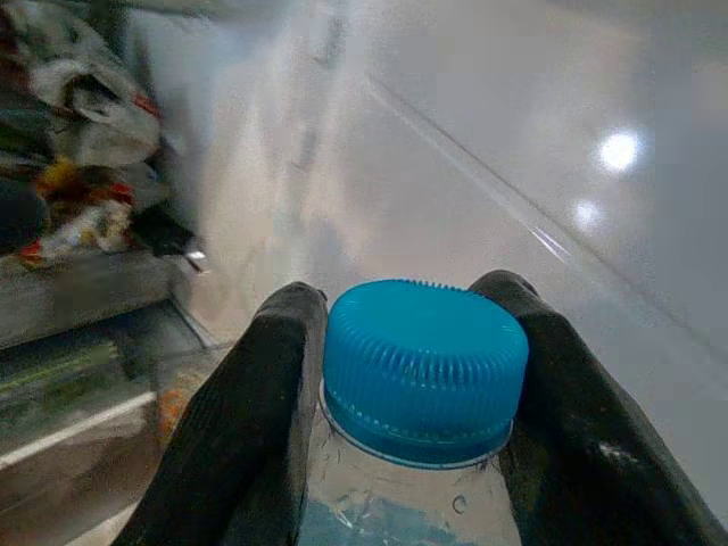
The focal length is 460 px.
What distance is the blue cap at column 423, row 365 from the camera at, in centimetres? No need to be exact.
approx. 6 centimetres
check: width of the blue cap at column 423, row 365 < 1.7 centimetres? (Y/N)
N
